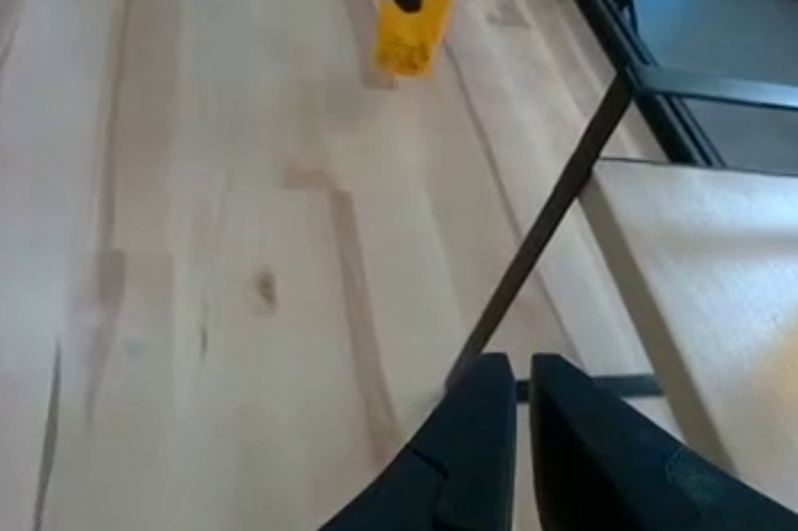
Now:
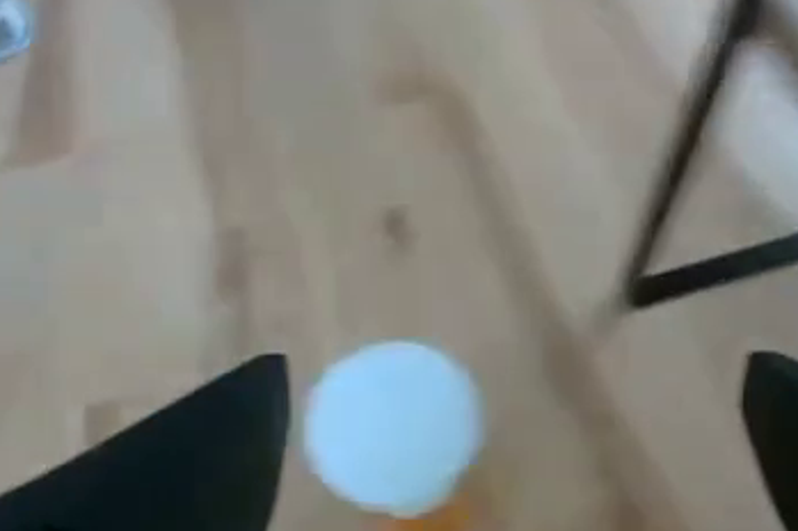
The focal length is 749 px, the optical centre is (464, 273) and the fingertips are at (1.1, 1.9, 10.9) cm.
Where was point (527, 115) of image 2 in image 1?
[399, 229]
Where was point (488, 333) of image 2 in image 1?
[324, 402]
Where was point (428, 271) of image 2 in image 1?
[284, 334]
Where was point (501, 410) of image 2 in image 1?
[318, 471]
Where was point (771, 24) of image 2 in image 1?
[590, 192]
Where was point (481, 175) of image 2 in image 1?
[348, 267]
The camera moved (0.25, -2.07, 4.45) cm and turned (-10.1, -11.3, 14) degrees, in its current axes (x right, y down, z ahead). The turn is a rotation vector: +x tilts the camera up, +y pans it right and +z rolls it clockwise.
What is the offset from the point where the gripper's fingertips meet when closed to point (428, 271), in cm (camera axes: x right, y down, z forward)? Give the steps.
Match in image 1: (284, 334)
Lens distortion: small
With the camera's turn undone = (284, 334) rotated by (10.1, 11.3, -14) degrees = (438, 226)
Disparity in y = 226 − 271 = -45 px
Pixels from centre = 226 − 273 = -47 px
Depth = (focal length × move down − pixels from centre × move ahead) ÷ disparity = (749 × (-2.07) − (-47) × 4.45) ÷ (-45) = (-1550.43 − (-209.15)) ÷ (-45) = -1341.28 ÷ (-45) = 29.8 cm
Right of the camera = (x − centre x) × depth ÷ focal length = (428 − 464) × 29.8 ÷ 749 = -1.4 cm
Down from the camera = (y − centre y) × depth ÷ focal length = (271 − 273) × 29.8 ÷ 749 = -0.1 cm
From the fingertips = (right, down, depth) − fingertips = (-1.4, -0.1, 29.8) − (1.1, 1.9, 10.9) = (-2.5, -2.0, 18.9) cm
Is that point where the fingertips would close? no
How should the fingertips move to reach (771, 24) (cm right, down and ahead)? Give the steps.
Match in image 1: (590, 192)
Lens distortion: small
With the camera's turn undone = (590, 192) rotated by (10.1, 11.3, -14) degrees = (713, -3)
Disparity in x = 713 − 771 = -58 px
Pixels from centre = 713 − 464 = 249 px
Depth = (focal length × move right − pixels from centre × move ahead) ÷ disparity = (749 × 0.25 − 249 × 4.45) ÷ (-58) = (187.25 − 1108.05) ÷ (-58) = -920.8 ÷ (-58) = 15.9 cm
Right of the camera = (x − centre x) × depth ÷ focal length = (771 − 464) × 15.9 ÷ 749 = 6.5 cm
Down from the camera = (y − centre y) × depth ÷ focal length = (24 − 273) × 15.9 ÷ 749 = -5.3 cm
From the fingertips = (right, down, depth) − fingertips = (6.5, -5.3, 15.9) − (1.1, 1.9, 10.9) = (5.4, -7.2, 5.0) cm
Is that point where the fingertips would close? no
